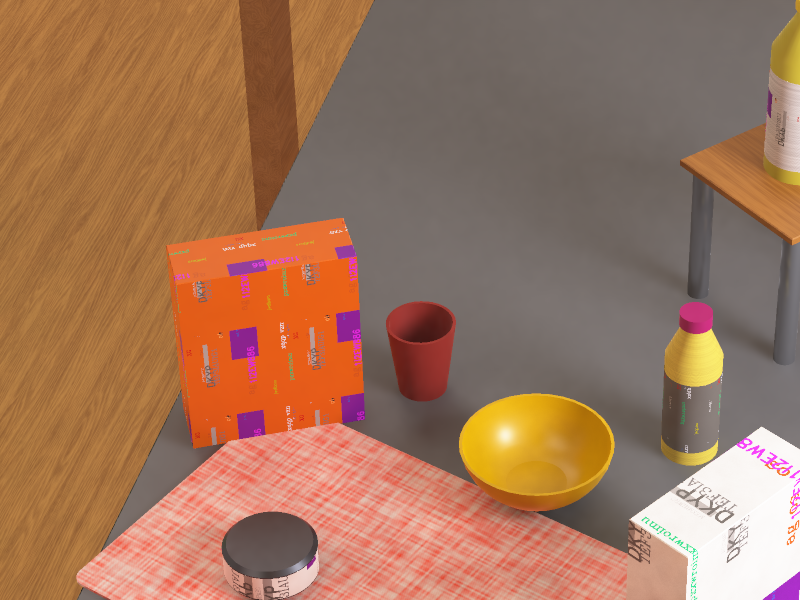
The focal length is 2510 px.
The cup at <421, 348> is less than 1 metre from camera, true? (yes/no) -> No
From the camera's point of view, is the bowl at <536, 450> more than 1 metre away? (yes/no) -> Yes
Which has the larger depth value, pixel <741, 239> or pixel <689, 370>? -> Pixel <741, 239>, I'd say.
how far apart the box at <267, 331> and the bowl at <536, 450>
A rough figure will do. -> They're about 0.3 metres apart.
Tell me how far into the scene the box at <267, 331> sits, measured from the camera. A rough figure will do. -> It's 2.3 metres away.
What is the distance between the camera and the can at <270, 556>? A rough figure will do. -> Looks like 2.2 metres.
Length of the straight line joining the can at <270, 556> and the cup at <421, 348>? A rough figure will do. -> Estimated: 0.3 metres.
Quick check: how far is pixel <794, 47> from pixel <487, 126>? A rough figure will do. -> roughly 0.5 metres
